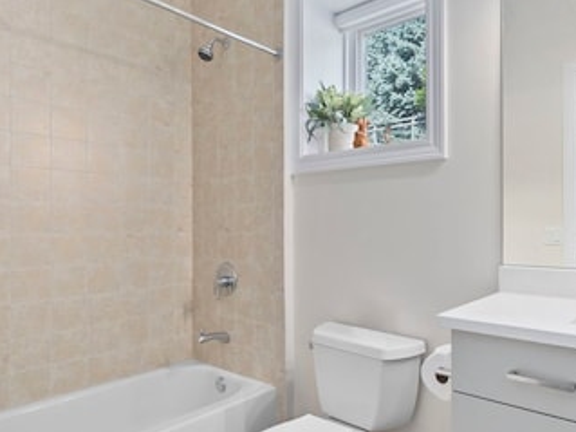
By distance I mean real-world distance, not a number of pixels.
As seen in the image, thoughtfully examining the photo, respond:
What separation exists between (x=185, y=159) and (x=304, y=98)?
0.86 m

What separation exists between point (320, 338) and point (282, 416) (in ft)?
2.03

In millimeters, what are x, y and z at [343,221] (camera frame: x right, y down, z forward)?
(250, 25, 1905)

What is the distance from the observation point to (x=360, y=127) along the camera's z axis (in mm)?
1975

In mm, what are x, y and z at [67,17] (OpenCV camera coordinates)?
(-966, -896, 2259)

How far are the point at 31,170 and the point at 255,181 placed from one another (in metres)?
0.94

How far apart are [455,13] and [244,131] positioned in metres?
1.15

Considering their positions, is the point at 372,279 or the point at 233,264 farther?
the point at 233,264

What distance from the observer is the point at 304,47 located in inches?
81.6

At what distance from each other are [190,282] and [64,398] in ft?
2.56

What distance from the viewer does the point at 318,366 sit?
5.75 ft

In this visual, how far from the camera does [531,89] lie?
4.45ft

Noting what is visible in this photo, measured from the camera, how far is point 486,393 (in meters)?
1.00

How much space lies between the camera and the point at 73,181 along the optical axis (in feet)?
7.39

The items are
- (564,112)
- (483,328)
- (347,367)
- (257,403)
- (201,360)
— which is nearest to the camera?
(483,328)

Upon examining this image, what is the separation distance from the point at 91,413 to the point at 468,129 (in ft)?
6.76

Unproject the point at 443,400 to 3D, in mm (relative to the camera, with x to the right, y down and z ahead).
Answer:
(543, 638, 1494)

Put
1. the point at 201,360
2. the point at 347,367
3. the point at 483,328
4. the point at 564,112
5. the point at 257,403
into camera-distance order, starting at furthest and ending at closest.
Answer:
the point at 201,360 > the point at 257,403 > the point at 347,367 > the point at 564,112 > the point at 483,328

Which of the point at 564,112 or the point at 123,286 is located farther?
the point at 123,286

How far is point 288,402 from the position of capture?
2.12m

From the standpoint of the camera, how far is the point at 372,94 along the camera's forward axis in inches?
85.2

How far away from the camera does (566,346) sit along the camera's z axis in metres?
0.87

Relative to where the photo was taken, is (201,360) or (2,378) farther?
(201,360)
